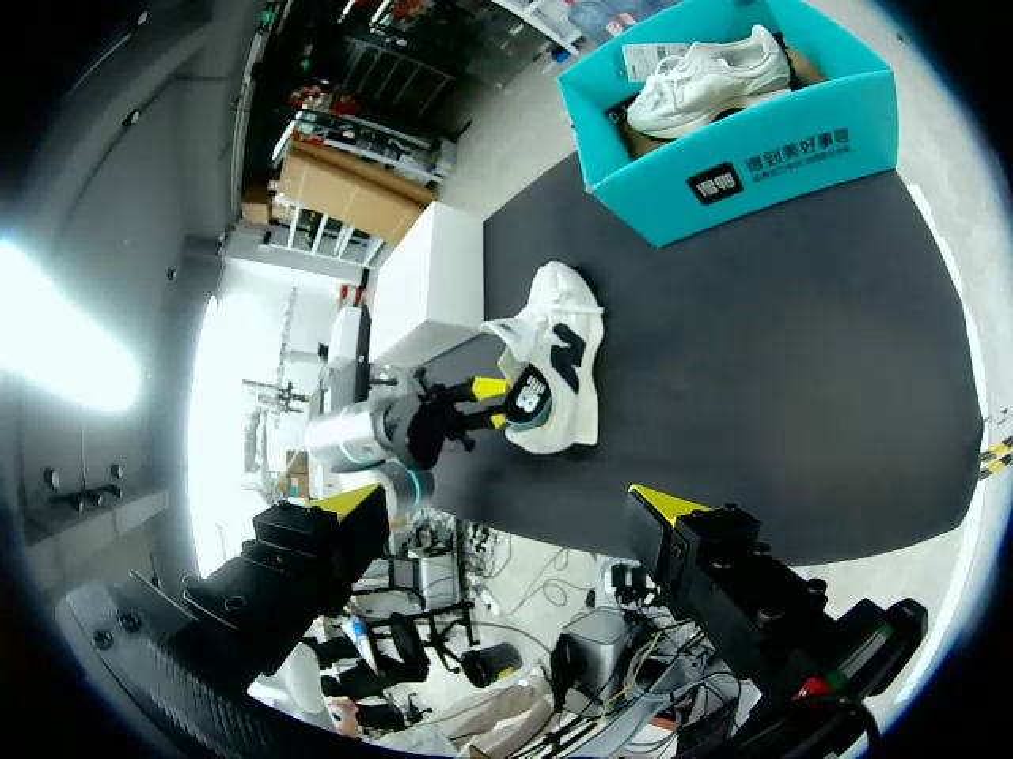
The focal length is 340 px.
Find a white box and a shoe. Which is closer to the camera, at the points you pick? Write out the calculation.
White box: at (431, 288), depth ≈ 63.7 cm
Shoe: at (554, 339), depth ≈ 43.6 cm
Compare the depths: 43.6 < 63.7
Answer: shoe
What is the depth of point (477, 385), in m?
0.427
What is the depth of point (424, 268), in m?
0.659
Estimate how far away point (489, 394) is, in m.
0.424
